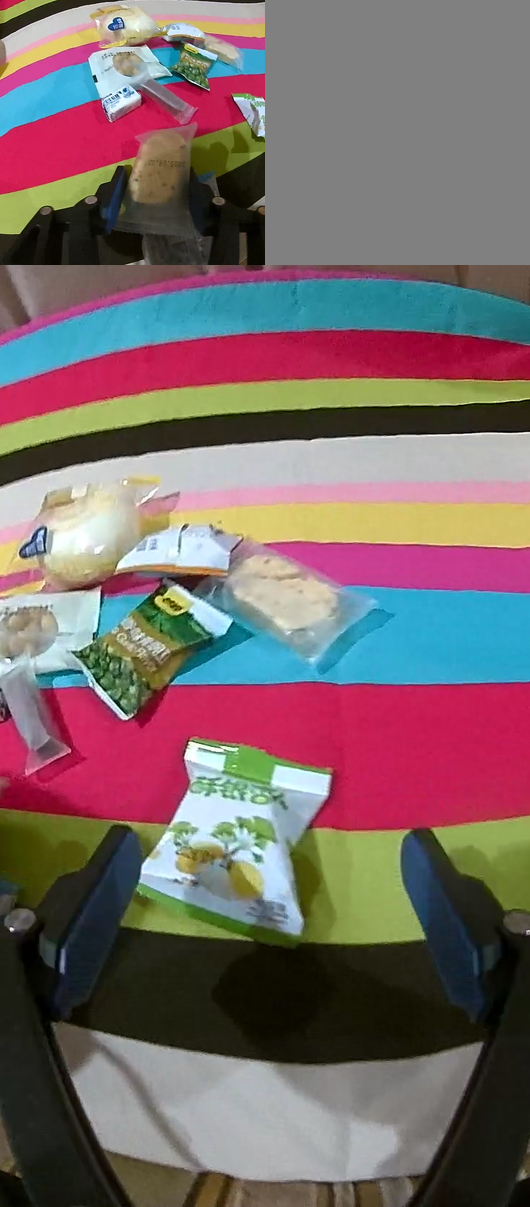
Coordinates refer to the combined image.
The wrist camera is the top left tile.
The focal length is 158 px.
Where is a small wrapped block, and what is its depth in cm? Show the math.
Pixel: (121, 103)
Edge pixels: (104, 111), (140, 94)
Span in the image = sqrt((140 - 104)**2 + (111 - 94)**2) = 40 px
True span ~ 3.7 cm
Distance from the camera = focal length * true span / span in the image = 158 * 3.7 / 40 = 14.6 cm
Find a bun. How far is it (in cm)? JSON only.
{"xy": [125, 26], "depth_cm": 16.1}
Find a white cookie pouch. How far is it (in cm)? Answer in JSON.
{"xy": [120, 67], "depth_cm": 15.4}
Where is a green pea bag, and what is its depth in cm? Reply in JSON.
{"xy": [192, 64], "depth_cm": 16.7}
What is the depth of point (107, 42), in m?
0.171
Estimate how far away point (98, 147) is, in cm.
13.4
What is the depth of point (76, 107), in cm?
14.6
